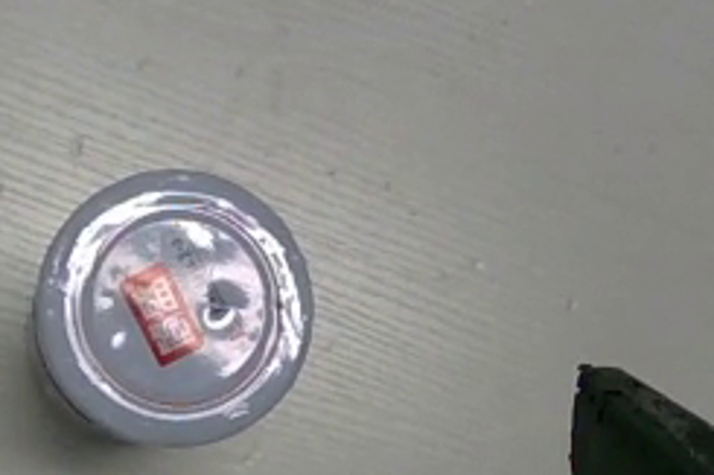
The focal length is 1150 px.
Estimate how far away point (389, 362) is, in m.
0.359
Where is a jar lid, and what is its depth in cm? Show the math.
Position in the image: (173, 307)
Edge pixels: (36, 308), (310, 308)
Size in pixels = 310 - 36 = 274 px
True size ≈ 6.0 cm
Depth = focal length * true size / size in pixels = 1150 * 6.0 / 274 = 25.2 cm
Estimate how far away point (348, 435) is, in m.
0.353
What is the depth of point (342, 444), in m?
0.352
